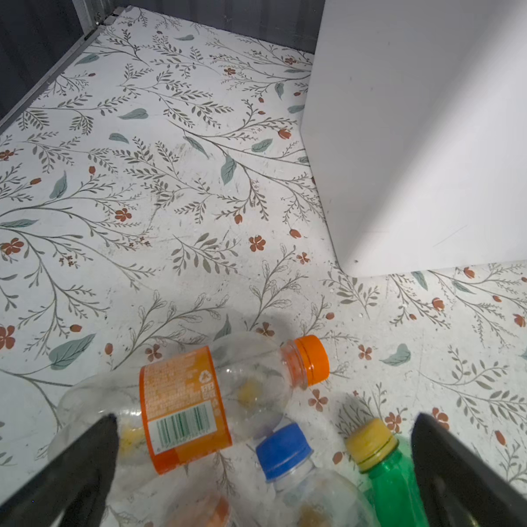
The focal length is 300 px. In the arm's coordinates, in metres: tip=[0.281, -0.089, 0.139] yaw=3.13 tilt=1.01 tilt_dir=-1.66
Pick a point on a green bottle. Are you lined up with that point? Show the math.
Green bottle: pixel (373, 445)
Where the gripper would land if lowered straight down: (243, 443)
Error right in the picture ≈ 0.083 m
Error up in the picture ≈ -0.002 m
Picture right, in the arm's axes = (cos(yaw), sin(yaw)) = (cos(3.13), sin(3.13)) = (-1.000, 0.012)
Picture up, in the arm's axes = (-sin(yaw), cos(yaw)) = (-0.012, -1.000)
Move = error right · picture right + error up · picture up = 0.083 · (-1.000, 0.012) + (-0.002) · (-0.012, -1.000) = (-0.083, 0.003) m
New position = tip + move = (0.281, -0.089) + (-0.083, 0.003) = (0.198, -0.086) m
Length of the move = √((-0.083)² + 0.003²) = 0.083 m
Lined up (within 0.02 m)? 0.083 ≥ 0.02, so no
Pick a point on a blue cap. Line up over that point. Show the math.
Blue cap: pixel (284, 449)
Where the gripper would land if lowered straight down: (243, 443)
Error right in the picture ≈ 0.024 m
Error up in the picture ≈ -0.003 m
Picture right, in the arm's axes = (cos(yaw), sin(yaw)) = (cos(3.13), sin(3.13)) = (-1.000, 0.012)
Picture up, in the arm's axes = (-sin(yaw), cos(yaw)) = (-0.012, -1.000)
Move = error right · picture right + error up · picture up = 0.024 · (-1.000, 0.012) + (-0.003) · (-0.012, -1.000) = (-0.024, 0.003) m
New position = tip + move = (0.281, -0.089) + (-0.024, 0.003) = (0.257, -0.086) m
Length of the move = √((-0.024)² + 0.003²) = 0.024 m
Lined up already (within 0.02 m)? 0.024 ≥ 0.02, so no
